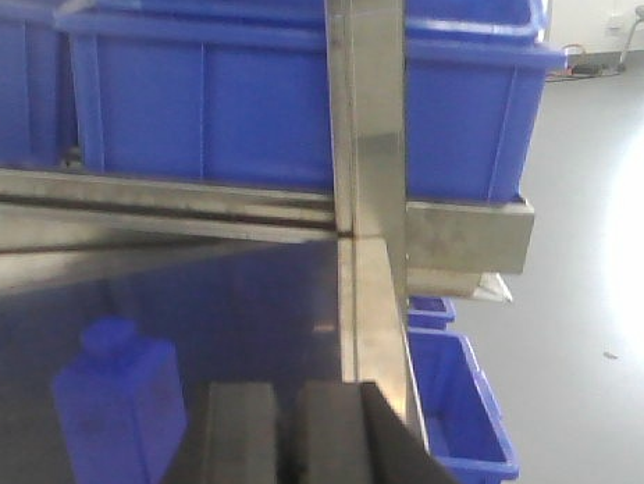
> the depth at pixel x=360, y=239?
24.2 in
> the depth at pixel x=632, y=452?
53.8 in
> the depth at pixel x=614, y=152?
116.3 in
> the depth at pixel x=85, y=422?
12.5 in
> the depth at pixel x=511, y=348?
67.1 in
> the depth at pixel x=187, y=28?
24.1 in
